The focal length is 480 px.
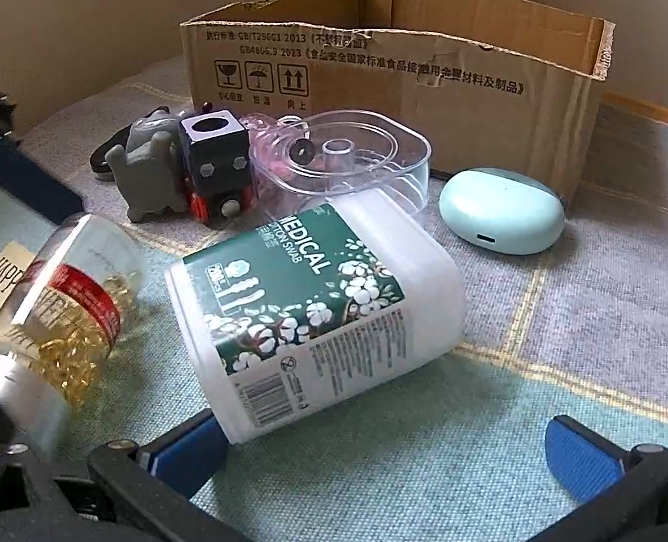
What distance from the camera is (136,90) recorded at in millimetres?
411

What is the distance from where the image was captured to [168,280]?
15.3 cm

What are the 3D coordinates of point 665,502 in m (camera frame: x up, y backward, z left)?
(-0.042, -0.067, -0.060)

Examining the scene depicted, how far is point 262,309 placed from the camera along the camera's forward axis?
0.454 ft

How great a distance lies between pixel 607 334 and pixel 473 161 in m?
0.116

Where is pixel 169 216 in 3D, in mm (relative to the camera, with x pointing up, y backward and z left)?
(30, -254, 89)

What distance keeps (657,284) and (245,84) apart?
25.7 centimetres

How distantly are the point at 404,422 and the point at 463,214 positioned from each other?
10.2cm

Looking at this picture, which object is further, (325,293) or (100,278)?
(100,278)

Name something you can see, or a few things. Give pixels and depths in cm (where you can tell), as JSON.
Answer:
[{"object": "blanket-covered bed", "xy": [636, 274], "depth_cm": 20.0}, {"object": "white cotton swab tub", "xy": [320, 313], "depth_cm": 13.6}, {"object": "clear plastic dish", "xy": [352, 163]}]

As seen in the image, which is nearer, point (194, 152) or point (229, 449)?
point (229, 449)

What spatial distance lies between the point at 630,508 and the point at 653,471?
1.6cm

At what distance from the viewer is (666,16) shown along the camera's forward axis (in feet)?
2.657

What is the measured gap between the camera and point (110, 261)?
6.69 inches

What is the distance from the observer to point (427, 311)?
5.73 inches

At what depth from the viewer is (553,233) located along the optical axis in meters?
0.204

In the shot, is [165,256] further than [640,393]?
Yes

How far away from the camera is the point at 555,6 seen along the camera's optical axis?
3.101ft
